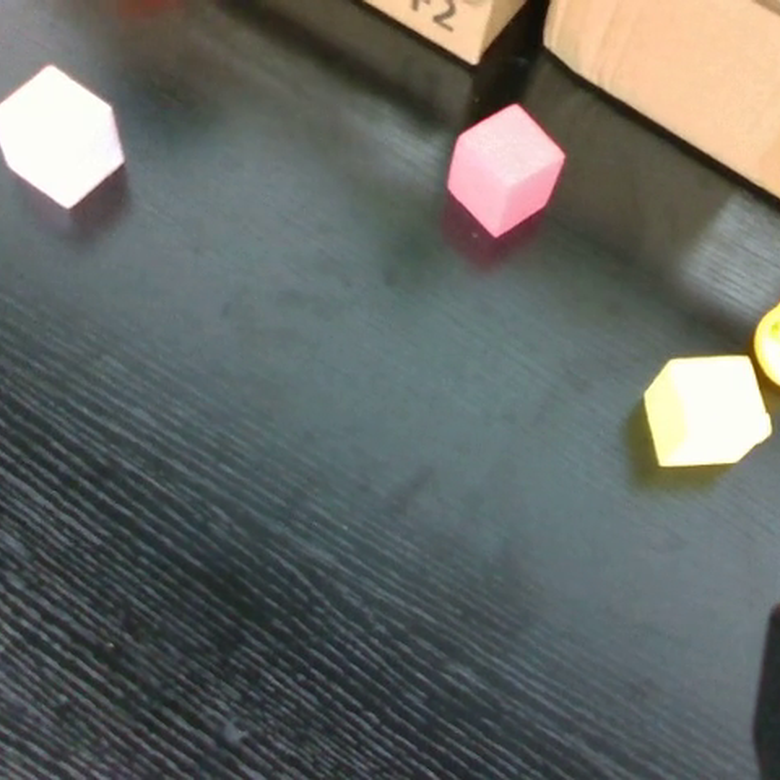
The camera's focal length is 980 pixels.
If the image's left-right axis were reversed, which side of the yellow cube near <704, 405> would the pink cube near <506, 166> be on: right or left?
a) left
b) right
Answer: b
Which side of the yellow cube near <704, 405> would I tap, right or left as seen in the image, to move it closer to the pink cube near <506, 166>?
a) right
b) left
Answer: a
